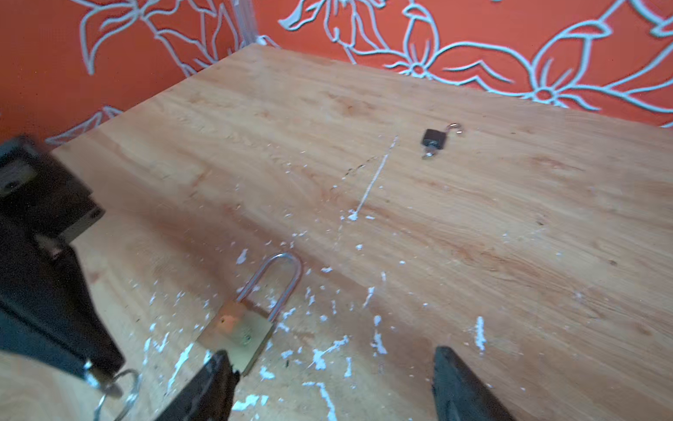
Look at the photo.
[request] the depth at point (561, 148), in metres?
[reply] It's roughly 0.411 m from the lens.
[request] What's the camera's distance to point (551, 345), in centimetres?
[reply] The camera is 25.6 cm from point (551, 345).
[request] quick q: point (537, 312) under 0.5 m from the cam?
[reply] yes
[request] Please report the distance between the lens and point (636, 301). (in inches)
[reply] Depth: 10.7 in.
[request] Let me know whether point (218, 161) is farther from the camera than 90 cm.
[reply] no
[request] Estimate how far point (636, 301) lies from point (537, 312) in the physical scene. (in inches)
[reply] About 3.5 in apart.
